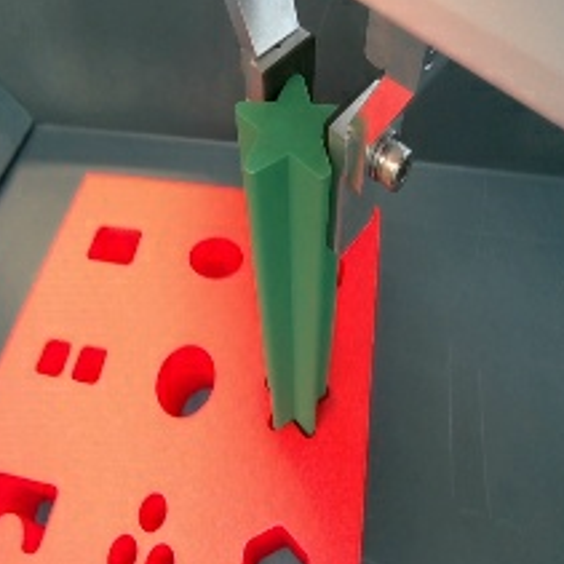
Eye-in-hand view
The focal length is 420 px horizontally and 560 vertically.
<question>Check whether the spot at (124, 105) lies at a greater depth than the spot at (420, 343). Write 1 for yes and 0 for no.</question>
<answer>1</answer>
<question>Could you estimate how much farther the spot at (455, 164) is from the camera than the spot at (461, 308)?</question>
<answer>About 61 millimetres.</answer>
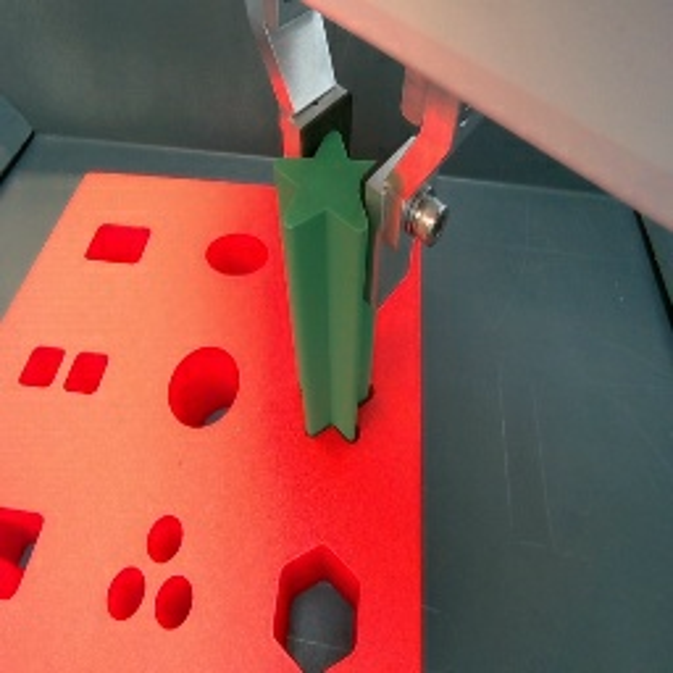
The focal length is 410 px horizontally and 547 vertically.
<question>Check whether the spot at (256, 161) lies at a greater depth than the spot at (319, 479). Write 1 for yes and 0 for no.</question>
<answer>1</answer>
<question>Could you estimate how much farther the spot at (621, 411) is from the camera than the spot at (348, 595)?</question>
<answer>About 67 millimetres.</answer>
